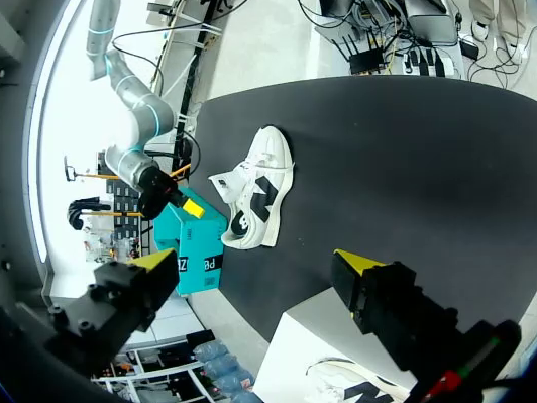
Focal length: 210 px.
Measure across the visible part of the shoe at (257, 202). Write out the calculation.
Physical size ≈ 23.1 cm
Edge pixels: (247, 153), (267, 247)
Size in pixels = √((267 - 247)² + (247 - 153)²) = 96 px
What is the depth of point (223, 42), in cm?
250.4
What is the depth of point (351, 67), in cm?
95.0
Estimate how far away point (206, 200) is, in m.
0.802
